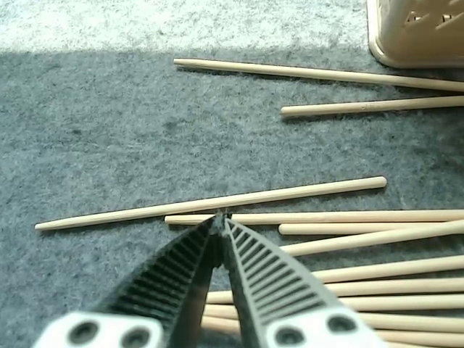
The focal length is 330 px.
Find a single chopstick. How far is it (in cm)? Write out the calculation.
Location: (217, 203)
Endpoints: (34, 226), (385, 181)
Apparent span = √((385 − 34)² + (226 − 181)²) = 354 px
Actual span ≈ 19.3 cm
Distance from the camera = focal length × actual span ÷ apparent span = 330 × 19.3 ÷ 354 = 18.0 cm
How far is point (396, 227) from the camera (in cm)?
15.7
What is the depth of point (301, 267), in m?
0.096
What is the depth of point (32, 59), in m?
0.246
